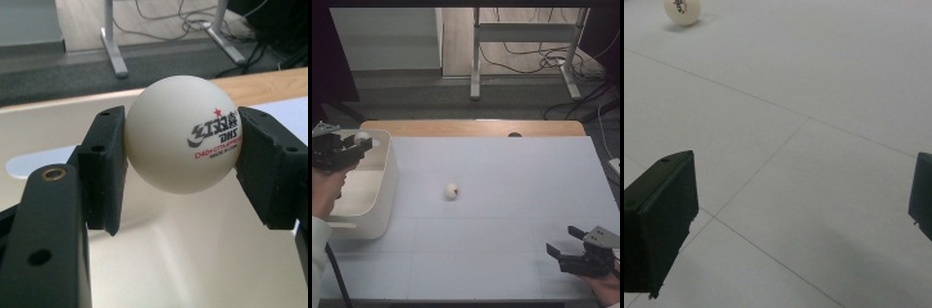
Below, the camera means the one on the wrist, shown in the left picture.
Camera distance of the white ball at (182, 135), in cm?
9.6 cm
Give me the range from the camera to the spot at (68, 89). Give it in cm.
143.5 cm
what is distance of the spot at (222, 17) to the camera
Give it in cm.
188.1 cm
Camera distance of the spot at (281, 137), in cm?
8.6 cm
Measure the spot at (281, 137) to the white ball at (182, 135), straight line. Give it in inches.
1.3 in
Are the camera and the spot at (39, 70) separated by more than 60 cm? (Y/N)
Y
